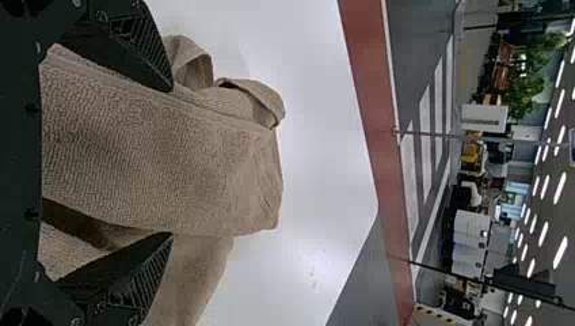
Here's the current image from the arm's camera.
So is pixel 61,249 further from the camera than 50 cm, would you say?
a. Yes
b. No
b.
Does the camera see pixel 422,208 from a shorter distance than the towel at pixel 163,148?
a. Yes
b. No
b.
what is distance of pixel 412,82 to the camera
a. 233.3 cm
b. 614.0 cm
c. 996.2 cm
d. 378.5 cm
d.
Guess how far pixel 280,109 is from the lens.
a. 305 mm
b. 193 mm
a.
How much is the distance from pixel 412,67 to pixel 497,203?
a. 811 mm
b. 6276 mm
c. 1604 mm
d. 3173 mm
b.
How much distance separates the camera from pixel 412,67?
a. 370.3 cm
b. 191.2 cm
a.
